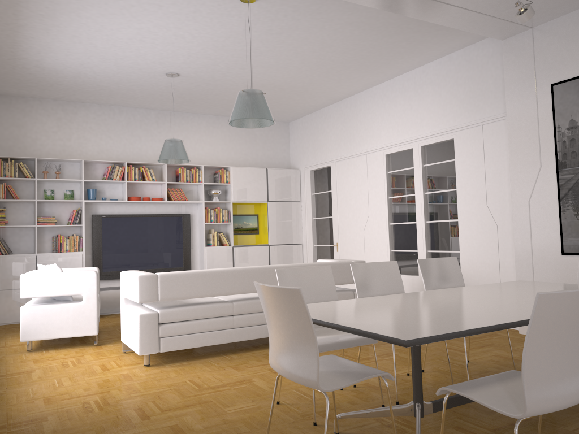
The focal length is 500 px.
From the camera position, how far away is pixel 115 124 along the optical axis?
28.3 ft

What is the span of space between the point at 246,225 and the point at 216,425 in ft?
21.7

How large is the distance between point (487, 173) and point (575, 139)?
1.23 metres

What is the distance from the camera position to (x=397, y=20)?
5526 millimetres

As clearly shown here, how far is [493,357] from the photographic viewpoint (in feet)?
14.9

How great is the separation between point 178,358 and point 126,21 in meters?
3.55

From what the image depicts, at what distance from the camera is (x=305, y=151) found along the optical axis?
9804mm

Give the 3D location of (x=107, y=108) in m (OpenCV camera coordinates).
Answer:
(-3.11, -1.68, 8.59)

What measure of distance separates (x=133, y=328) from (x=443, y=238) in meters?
4.18

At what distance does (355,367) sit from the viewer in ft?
8.42

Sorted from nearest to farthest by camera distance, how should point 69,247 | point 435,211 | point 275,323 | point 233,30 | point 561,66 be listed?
point 275,323
point 561,66
point 233,30
point 435,211
point 69,247

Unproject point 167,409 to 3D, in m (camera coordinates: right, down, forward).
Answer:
(-0.83, 1.39, 3.44)

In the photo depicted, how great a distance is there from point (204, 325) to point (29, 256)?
410cm

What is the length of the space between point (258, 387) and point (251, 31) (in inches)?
152

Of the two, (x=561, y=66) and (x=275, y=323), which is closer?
(x=275, y=323)

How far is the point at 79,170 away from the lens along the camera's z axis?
822cm

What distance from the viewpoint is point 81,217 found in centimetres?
804

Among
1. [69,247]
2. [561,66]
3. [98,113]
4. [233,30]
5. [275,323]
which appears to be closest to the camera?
[275,323]

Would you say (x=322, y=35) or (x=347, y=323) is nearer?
(x=347, y=323)

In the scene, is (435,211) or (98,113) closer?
(435,211)

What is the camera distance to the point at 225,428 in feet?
10.0

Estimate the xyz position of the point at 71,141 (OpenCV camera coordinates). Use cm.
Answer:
(-359, -107, 827)

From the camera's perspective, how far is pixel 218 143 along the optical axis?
956 cm
